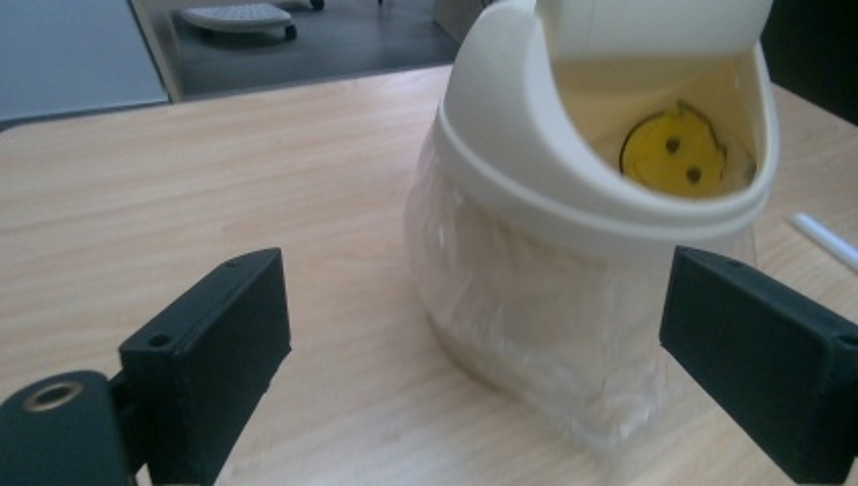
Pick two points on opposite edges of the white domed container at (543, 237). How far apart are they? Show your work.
True size ≈ 13.8 cm
Edge pixels: (405, 224), (751, 224)
Apparent size = 751 − 405 = 346 px
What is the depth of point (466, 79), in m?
0.15
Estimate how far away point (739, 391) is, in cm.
7.5
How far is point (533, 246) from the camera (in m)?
0.15
